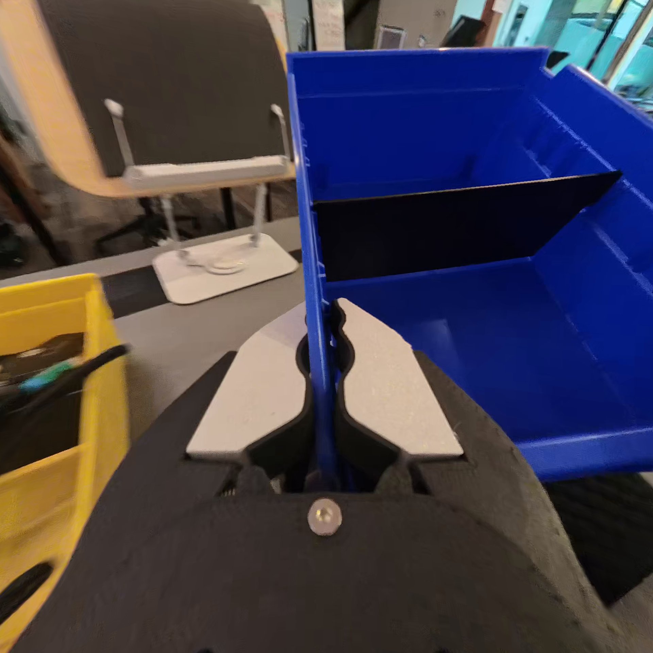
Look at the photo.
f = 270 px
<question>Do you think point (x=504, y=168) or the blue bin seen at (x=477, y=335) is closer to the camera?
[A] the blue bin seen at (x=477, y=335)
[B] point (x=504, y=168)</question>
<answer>A</answer>
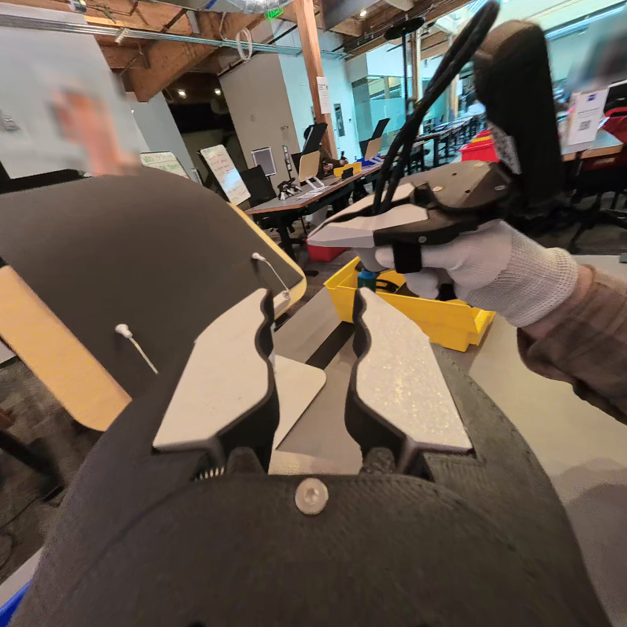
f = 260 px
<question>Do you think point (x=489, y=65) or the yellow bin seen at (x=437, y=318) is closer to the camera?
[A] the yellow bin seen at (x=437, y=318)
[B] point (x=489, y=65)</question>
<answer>B</answer>
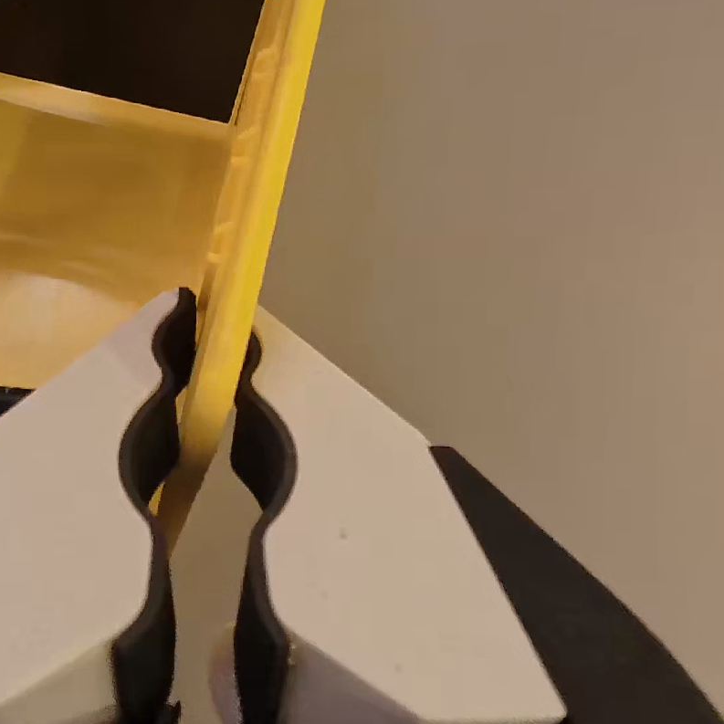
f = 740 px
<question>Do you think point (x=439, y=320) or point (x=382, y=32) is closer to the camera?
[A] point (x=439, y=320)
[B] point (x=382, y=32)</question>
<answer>A</answer>
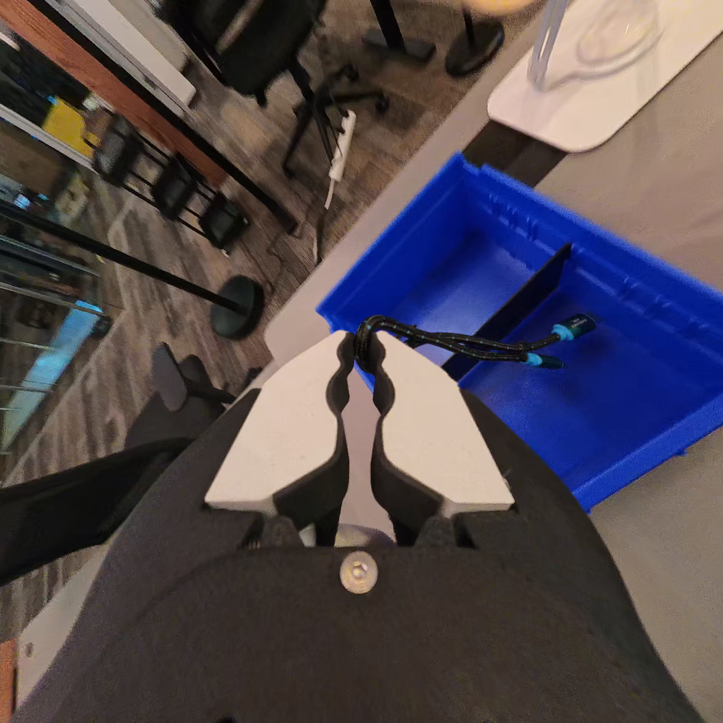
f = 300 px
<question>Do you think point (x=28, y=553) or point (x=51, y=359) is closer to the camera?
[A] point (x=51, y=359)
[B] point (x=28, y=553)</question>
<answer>B</answer>
